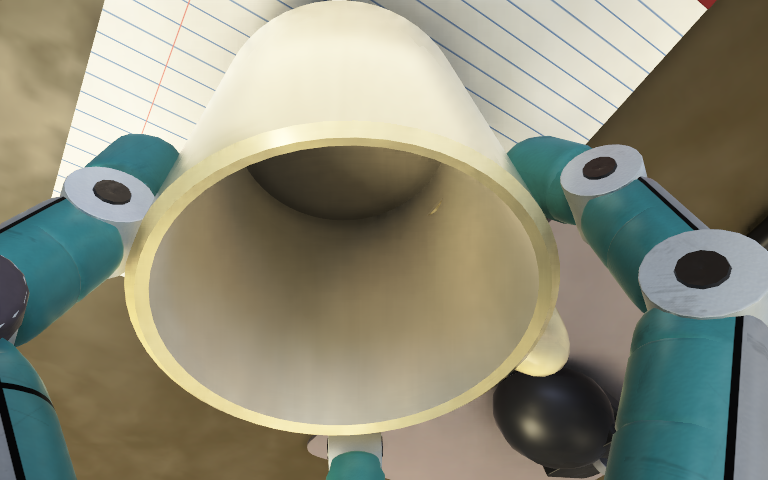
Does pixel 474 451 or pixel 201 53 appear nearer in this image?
pixel 201 53

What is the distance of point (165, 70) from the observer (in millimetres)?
170

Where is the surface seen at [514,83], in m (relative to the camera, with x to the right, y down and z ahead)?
(0.047, -0.056, 0.181)

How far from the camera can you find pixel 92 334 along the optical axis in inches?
9.86

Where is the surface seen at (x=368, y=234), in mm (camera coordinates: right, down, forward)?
(-5, -2, 177)

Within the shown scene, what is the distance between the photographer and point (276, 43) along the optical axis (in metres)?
0.115

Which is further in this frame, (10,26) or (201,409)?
(201,409)

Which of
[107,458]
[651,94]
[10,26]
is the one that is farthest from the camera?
[107,458]

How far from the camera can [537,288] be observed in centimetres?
9.8

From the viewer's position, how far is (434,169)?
17.4cm

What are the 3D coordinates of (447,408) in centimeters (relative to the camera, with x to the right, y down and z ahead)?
(1.5, 4.0, 11.8)

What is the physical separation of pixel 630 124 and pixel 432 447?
231mm

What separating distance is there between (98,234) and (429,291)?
91 mm

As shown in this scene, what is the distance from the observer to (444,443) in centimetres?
32.6

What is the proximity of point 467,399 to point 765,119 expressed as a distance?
0.181 metres

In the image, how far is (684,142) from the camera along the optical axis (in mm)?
207

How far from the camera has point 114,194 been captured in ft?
0.266

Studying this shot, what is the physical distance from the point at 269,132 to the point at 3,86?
15.9cm

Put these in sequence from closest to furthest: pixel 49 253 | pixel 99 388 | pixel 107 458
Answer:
pixel 49 253 → pixel 99 388 → pixel 107 458

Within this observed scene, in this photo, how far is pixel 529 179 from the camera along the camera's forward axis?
0.097 m

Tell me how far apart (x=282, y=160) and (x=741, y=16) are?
0.553 ft

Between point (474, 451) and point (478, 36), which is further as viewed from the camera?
point (474, 451)

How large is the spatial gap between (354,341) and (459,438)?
21.6cm
